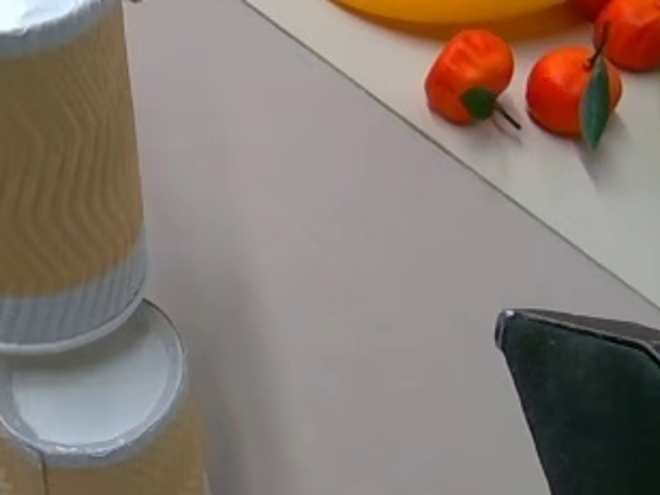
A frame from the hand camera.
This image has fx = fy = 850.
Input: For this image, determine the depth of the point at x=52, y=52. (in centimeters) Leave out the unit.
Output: 15.9
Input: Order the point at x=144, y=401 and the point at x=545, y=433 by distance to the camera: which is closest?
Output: point at x=545, y=433
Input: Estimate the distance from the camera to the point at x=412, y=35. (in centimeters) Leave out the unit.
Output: 46.7
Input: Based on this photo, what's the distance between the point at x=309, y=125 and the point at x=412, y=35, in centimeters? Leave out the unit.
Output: 9.3
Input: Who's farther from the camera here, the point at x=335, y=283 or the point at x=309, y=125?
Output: point at x=309, y=125
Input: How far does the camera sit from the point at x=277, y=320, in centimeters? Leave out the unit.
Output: 33.2
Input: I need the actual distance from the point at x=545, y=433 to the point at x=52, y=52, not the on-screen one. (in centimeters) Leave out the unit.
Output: 11.4
